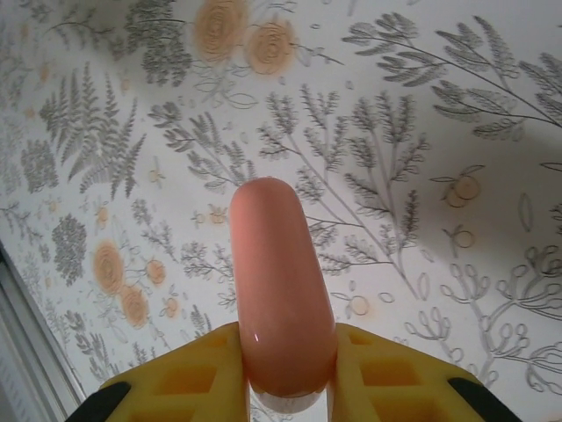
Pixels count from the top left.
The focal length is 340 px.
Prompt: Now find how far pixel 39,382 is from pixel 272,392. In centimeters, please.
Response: 37.9 cm

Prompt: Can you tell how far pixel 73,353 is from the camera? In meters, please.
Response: 0.299 m

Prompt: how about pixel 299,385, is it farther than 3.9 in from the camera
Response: No

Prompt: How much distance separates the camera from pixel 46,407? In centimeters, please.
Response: 33.0 cm

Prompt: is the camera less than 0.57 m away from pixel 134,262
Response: Yes

